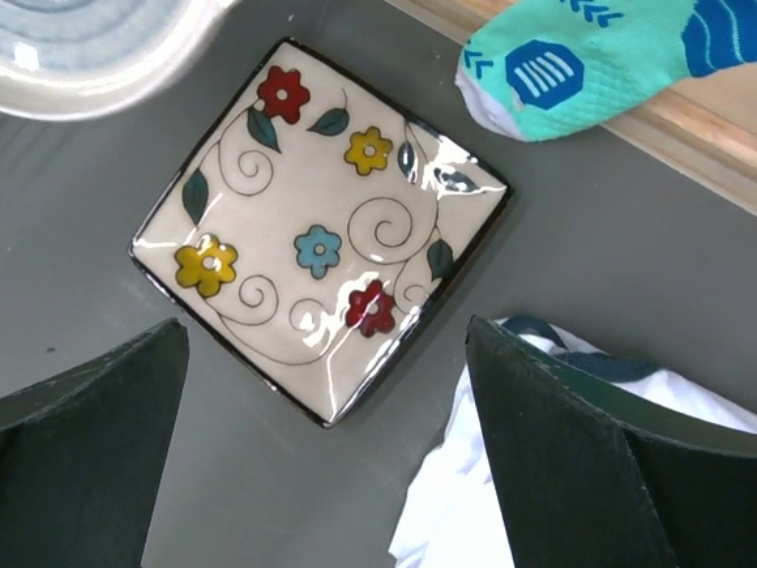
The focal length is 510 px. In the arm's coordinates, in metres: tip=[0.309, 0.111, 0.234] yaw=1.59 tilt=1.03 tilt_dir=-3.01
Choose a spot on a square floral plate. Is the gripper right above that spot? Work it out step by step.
Square floral plate: at (315, 229)
Going straight down, the gripper lands at: (385, 333)
Offset right in the picture ≈ -0.051 m
Offset up in the picture ≈ 0.075 m
Picture right, in the arm's axes = (cos(yaw), sin(yaw)) = (cos(1.59), sin(1.59)) = (-0.019, 1.000)
Picture up, in the arm's axes = (-sin(yaw), cos(yaw)) = (-1.000, -0.019)
Move = offset right × picture right + offset up × picture up = -0.051 × (-0.019, 1.000) + 0.075 × (-1.000, -0.019) = (-0.074, -0.052) m
Goal = tip + move = (0.309, 0.111) + (-0.074, -0.052) = (0.235, 0.059) m
Length of the move = √((-0.074)² + (-0.052)²) = 0.090 m
Lined up (within 0.02 m)? 0.090 ≥ 0.02, so no
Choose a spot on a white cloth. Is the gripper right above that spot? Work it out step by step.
White cloth: at (450, 526)
Going straight down, the gripper lands at: (385, 333)
Offset right in the picture ≈ 0.040 m
Offset up in the picture ≈ -0.119 m
Picture right, in the arm's axes = (cos(yaw), sin(yaw)) = (cos(1.59), sin(1.59)) = (-0.019, 1.000)
Picture up, in the arm's axes = (-sin(yaw), cos(yaw)) = (-1.000, -0.019)
Move = offset right × picture right + offset up × picture up = 0.040 × (-0.019, 1.000) + (-0.119) × (-1.000, -0.019) = (0.118, 0.042) m
Goal = tip + move = (0.309, 0.111) + (0.118, 0.042) = (0.427, 0.153) m
Length of the move = √(0.118² + 0.042²) = 0.125 m
Lined up (within 0.02 m)? 0.125 ≥ 0.02, so no
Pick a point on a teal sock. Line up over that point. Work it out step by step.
Teal sock: at (633, 17)
Going straight down, the gripper lands at: (385, 333)
Offset right in the picture ≈ 0.130 m
Offset up in the picture ≈ 0.150 m
Picture right, in the arm's axes = (cos(yaw), sin(yaw)) = (cos(1.59), sin(1.59)) = (-0.019, 1.000)
Picture up, in the arm's axes = (-sin(yaw), cos(yaw)) = (-1.000, -0.019)
Move = offset right × picture right + offset up × picture up = 0.130 × (-0.019, 1.000) + 0.150 × (-1.000, -0.019) = (-0.152, 0.127) m
Goal = tip + move = (0.309, 0.111) + (-0.152, 0.127) = (0.157, 0.238) m
Length of the move = √((-0.152)² + 0.127²) = 0.198 m
Lined up before moving (within 0.02 m)? 0.198 ≥ 0.02, so no
